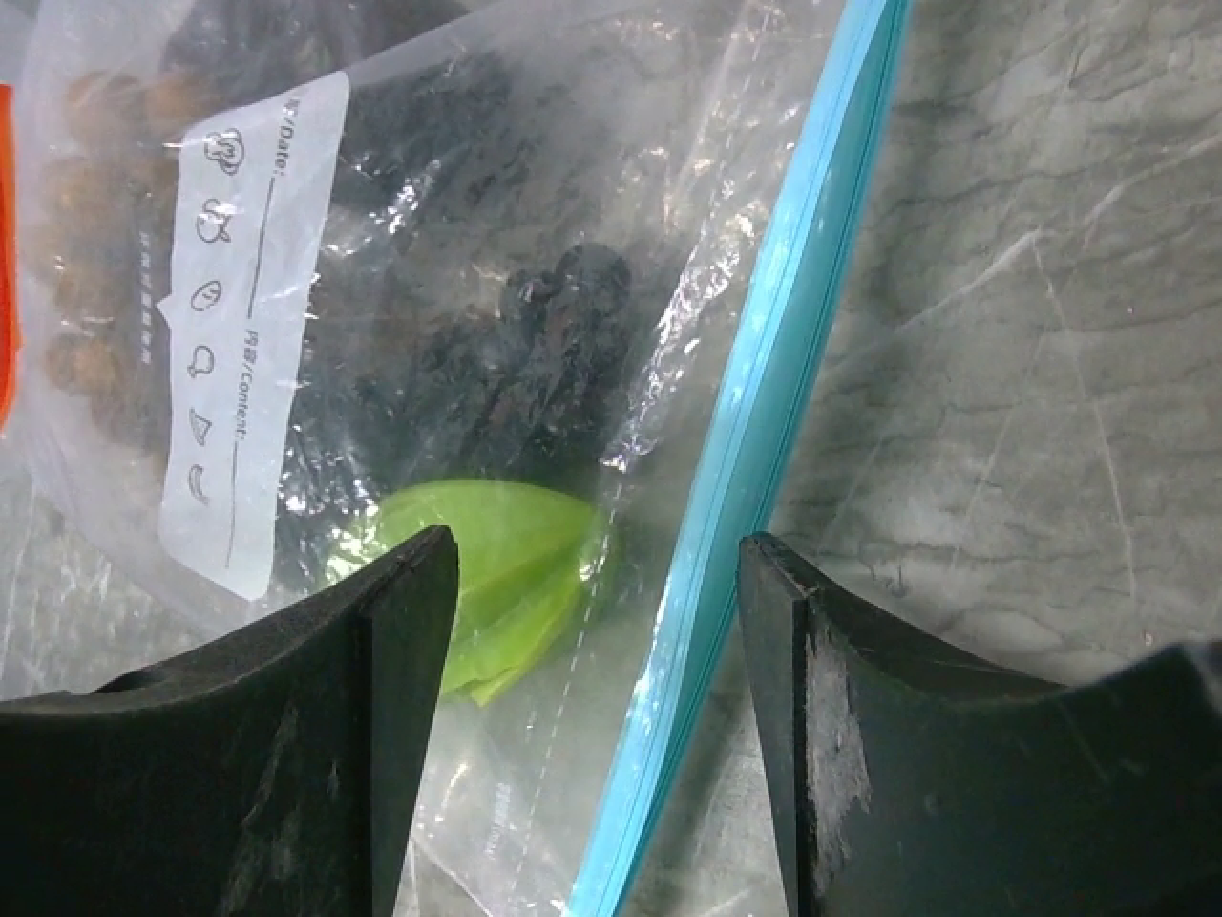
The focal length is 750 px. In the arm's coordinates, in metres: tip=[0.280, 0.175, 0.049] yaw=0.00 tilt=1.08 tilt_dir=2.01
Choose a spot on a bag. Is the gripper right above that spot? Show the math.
Bag: at (281, 342)
Going straight down, the gripper lands at: (715, 530)
Gap right in the image ~ -0.067 m
Gap up in the image ~ 0.041 m
Image right, in the arm's axes = (cos(yaw), sin(yaw)) = (cos(0.00), sin(0.00)) = (1.000, 0.000)
Image up, in the arm's axes = (-sin(yaw), cos(yaw)) = (0.000, 1.000)
Move = gap right * image right + gap up * image up = -0.067 * (1.000, 0.000) + 0.041 * (0.000, 1.000) = (-0.067, 0.041) m
New position = tip + move = (0.280, 0.175) + (-0.067, 0.041) = (0.213, 0.216) m
Length of the move = sqrt((-0.067)**2 + 0.041**2) = 0.079 m
Lined up (within 0.02 m)? 0.079 >= 0.02, so no
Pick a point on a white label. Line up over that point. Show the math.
White label: at (256, 167)
Going straight down, the gripper lands at: (715, 530)
Gap right in the image ~ -0.065 m
Gap up in the image ~ 0.078 m
Image right, in the arm's axes = (cos(yaw), sin(yaw)) = (cos(0.00), sin(0.00)) = (1.000, 0.000)
Image up, in the arm's axes = (-sin(yaw), cos(yaw)) = (0.000, 1.000)
Move = gap right * image right + gap up * image up = -0.065 * (1.000, 0.000) + 0.078 * (0.000, 1.000) = (-0.065, 0.078) m
New position = tip + move = (0.280, 0.175) + (-0.065, 0.078) = (0.215, 0.253) m
Length of the move = sqrt((-0.065)**2 + 0.078**2) = 0.102 m
Already lined up (within 0.02 m)? 0.102 >= 0.02, so no
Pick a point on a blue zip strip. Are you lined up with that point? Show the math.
Blue zip strip: at (812, 230)
Going straight down, the gripper lands at: (715, 530)
Gap right in the image ~ 0.038 m
Gap up in the image ~ 0.058 m
Image right, in the arm's axes = (cos(yaw), sin(yaw)) = (cos(0.00), sin(0.00)) = (1.000, 0.000)
Image up, in the arm's axes = (-sin(yaw), cos(yaw)) = (0.000, 1.000)
Move = gap right * image right + gap up * image up = 0.038 * (1.000, 0.000) + 0.058 * (0.000, 1.000) = (0.038, 0.058) m
New position = tip + move = (0.280, 0.175) + (0.038, 0.058) = (0.318, 0.233) m
Length of the move = sqrt(0.038**2 + 0.058**2) = 0.069 m
Lined up (within 0.02 m)? 0.069 >= 0.02, so no
